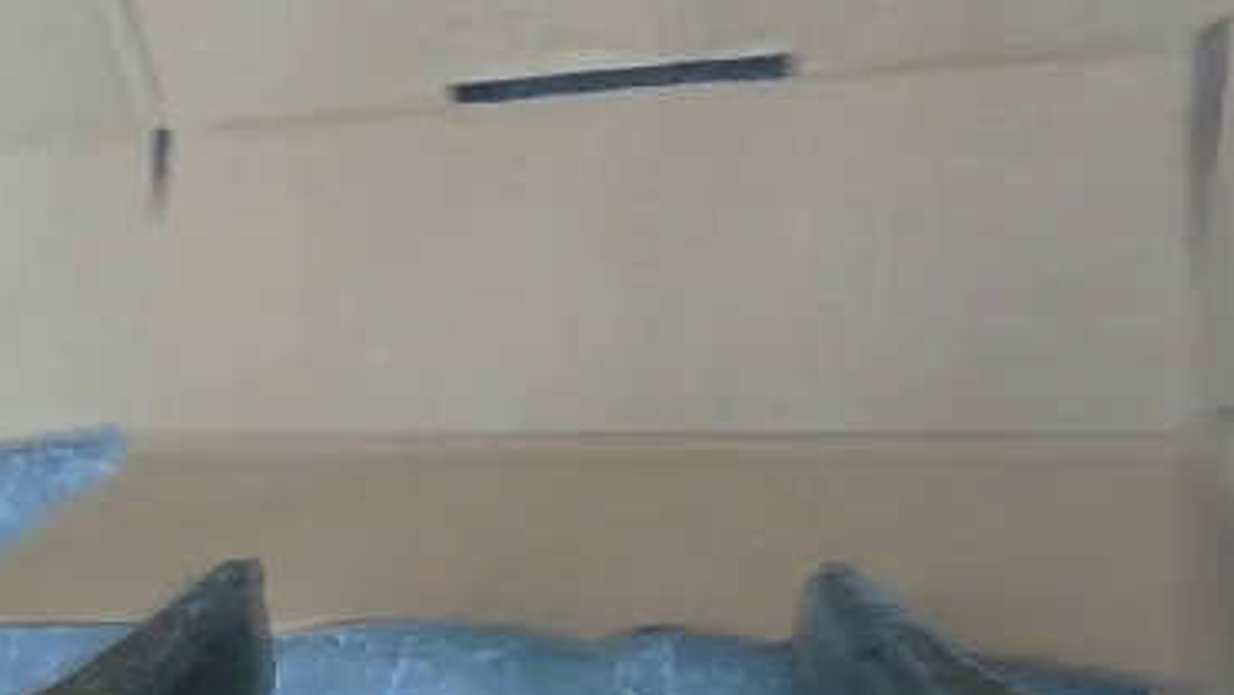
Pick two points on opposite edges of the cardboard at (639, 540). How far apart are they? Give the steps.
Actual size ≈ 17.9 cm
Edges: (61, 516), (1185, 563)
Size in pixels = sqrt((1185 - 61)^2 + (563 - 516)^2) = 1125 px
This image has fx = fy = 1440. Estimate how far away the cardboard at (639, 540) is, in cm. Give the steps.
Depth = focal length * actual size / size in pixels = 1440 * 17.9 / 1125 = 22.9 cm
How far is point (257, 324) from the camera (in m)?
0.257
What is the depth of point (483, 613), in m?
0.193
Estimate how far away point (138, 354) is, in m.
0.266
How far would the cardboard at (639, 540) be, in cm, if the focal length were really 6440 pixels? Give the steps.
Depth = focal length * actual size / size in pixels = 6440 * 17.9 / 1125 = 102.5 cm
